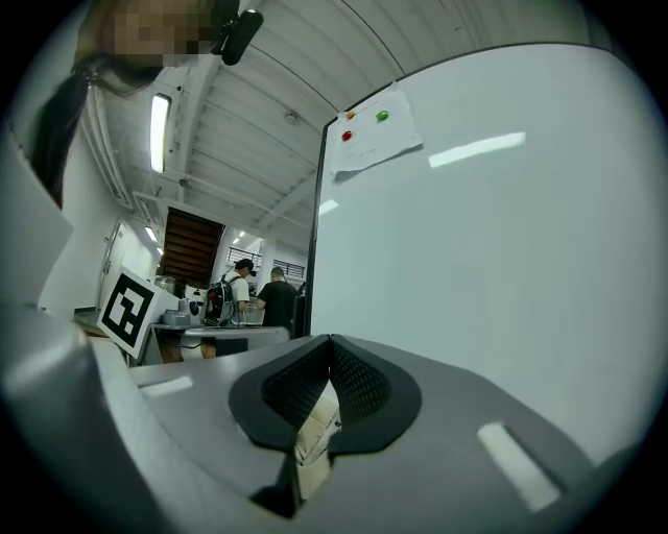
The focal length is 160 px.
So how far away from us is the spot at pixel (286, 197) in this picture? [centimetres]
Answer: 234.7 centimetres
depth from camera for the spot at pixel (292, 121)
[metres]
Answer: 1.215 metres
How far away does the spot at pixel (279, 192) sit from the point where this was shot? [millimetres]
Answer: 2278 millimetres
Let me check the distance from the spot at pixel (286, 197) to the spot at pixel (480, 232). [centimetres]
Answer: 261.2 centimetres
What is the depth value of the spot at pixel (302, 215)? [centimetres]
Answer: 285.2 centimetres
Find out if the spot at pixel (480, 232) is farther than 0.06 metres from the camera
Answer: yes
